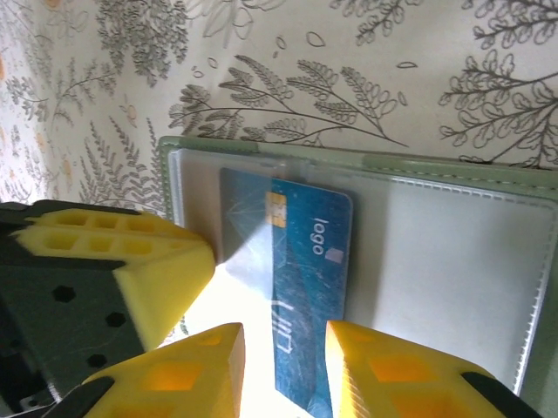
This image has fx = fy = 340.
<question>If someone looks at this photo as it is, which side, left or right, should they search for the card holder at (454, 243)?</question>
<answer>right</answer>
<question>On which side should I place a label so it sits over the card holder at (454, 243), right or left?</question>
<answer>right</answer>
